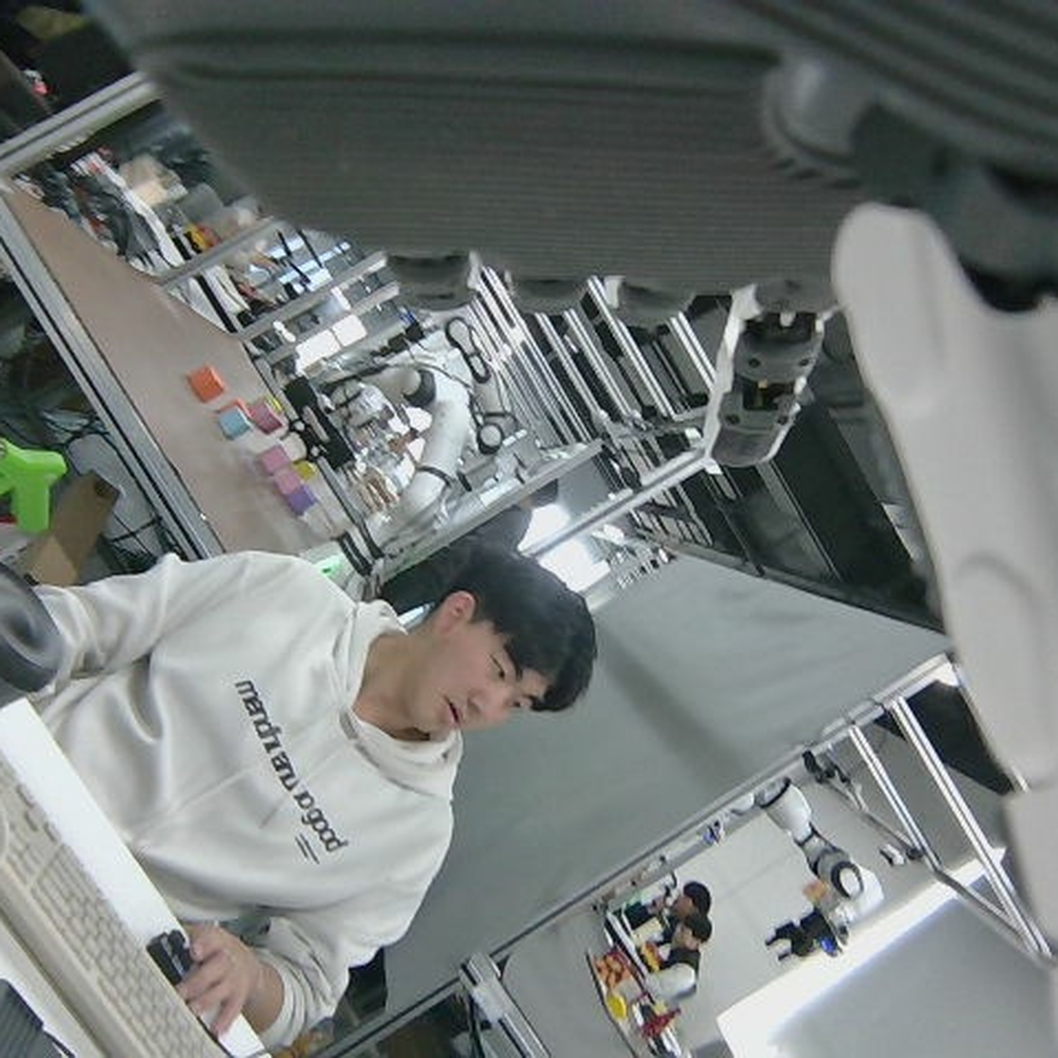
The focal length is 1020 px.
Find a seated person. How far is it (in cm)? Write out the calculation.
Pixel: (292, 774)
Opposite edges: (305, 561), (351, 970)
Span in the image = √((351 - 305)² + (970 - 561)²) = 412 px
Real span ≈ 54.0 cm
Depth = focal length × real span / span in the image = 1020 × 54.0 / 412 = 133.7 cm
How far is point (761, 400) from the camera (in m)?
0.195
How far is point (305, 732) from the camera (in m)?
1.299
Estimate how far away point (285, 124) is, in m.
0.086
